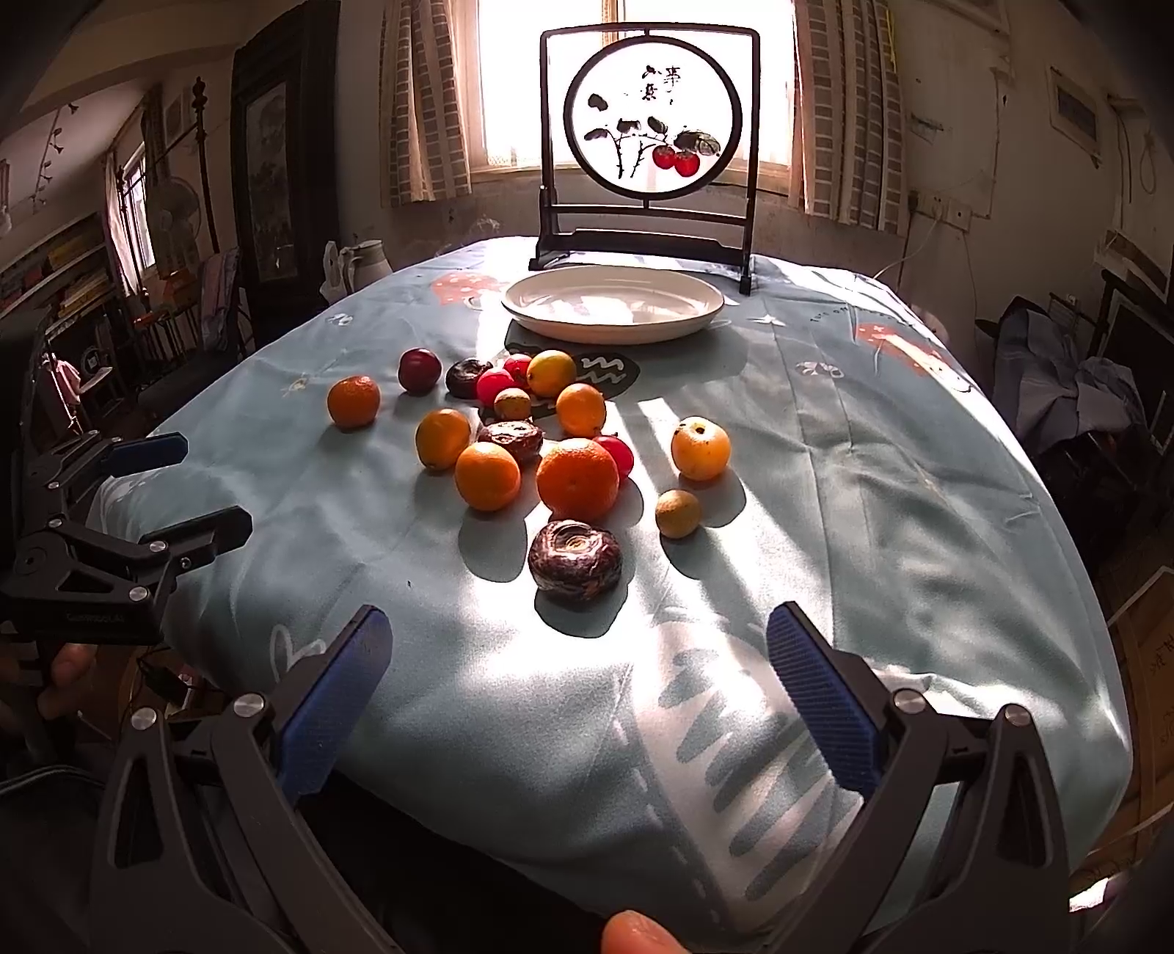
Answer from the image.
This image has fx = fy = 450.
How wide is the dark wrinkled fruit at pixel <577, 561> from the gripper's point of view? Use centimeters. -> 4.5
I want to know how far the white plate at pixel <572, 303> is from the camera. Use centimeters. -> 53.8
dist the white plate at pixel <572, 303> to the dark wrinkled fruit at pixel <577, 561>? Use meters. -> 0.424
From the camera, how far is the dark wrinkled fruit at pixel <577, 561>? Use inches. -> 7.9
